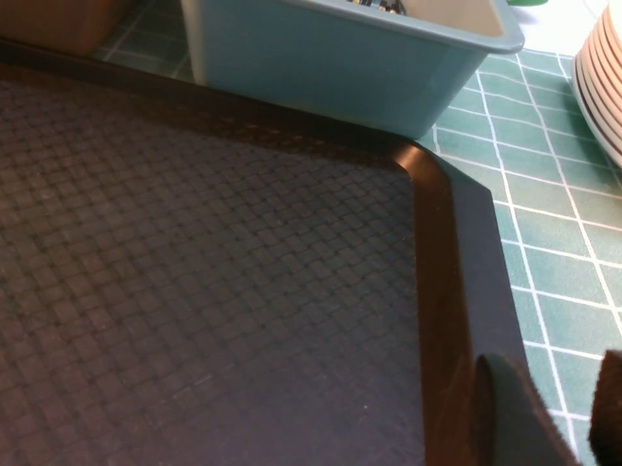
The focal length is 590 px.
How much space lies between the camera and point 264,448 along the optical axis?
0.712 feet

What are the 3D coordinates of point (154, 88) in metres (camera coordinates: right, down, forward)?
(-0.099, -0.092, 0.382)

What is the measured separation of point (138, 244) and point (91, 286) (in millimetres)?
32

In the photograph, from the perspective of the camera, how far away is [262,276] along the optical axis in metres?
0.282

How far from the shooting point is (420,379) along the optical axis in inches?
10.01

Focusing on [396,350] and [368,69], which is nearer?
[396,350]

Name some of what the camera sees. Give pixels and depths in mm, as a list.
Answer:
- green tablecloth (566, 259): 352 mm
- black tray (463, 259): 274 mm

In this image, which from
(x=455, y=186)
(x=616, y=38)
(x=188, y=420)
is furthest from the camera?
(x=616, y=38)

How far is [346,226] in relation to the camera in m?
0.324

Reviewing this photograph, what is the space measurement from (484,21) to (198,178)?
0.219 meters

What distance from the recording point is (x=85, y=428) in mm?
211

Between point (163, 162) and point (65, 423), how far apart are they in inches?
6.37

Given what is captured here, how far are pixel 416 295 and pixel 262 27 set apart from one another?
0.596ft

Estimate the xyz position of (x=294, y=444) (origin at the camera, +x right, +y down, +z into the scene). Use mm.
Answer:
(-6, 80, 220)

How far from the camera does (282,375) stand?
242 mm

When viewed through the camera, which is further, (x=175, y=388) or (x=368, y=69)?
(x=368, y=69)

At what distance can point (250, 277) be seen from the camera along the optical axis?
0.918 ft

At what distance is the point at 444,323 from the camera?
0.853 ft
